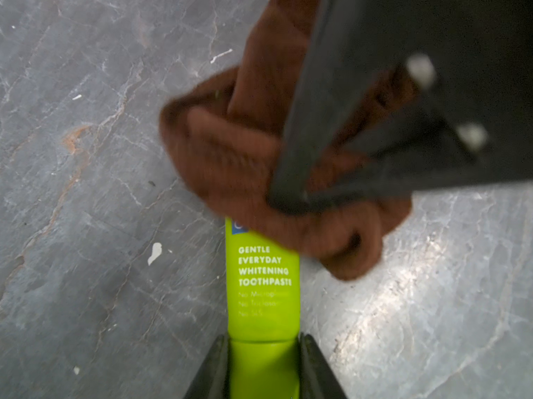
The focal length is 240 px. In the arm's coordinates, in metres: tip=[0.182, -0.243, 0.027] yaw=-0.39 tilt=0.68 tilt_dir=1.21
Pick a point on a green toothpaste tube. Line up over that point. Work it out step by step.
Green toothpaste tube: pixel (262, 287)
Spot straight below the gripper: (263, 345)
Gap right in the picture ~ 0.000 m
Gap up in the picture ~ 0.022 m
Picture right, in the arm's axes = (cos(yaw), sin(yaw)) = (cos(-0.39), sin(-0.39)) = (0.925, -0.380)
Picture up, in the arm's axes = (-sin(yaw), cos(yaw)) = (0.380, 0.925)
Move = gap right * picture right + gap up * picture up = 0.000 * (0.925, -0.380) + 0.022 * (0.380, 0.925) = (0.008, 0.020) m
Target = tip + move = (0.182, -0.243) + (0.008, 0.020) = (0.190, -0.223) m
Distance to move = sqrt(0.008**2 + 0.020**2) = 0.022 m
Lined up before moving (within 0.02 m)? 0.022 >= 0.02, so no
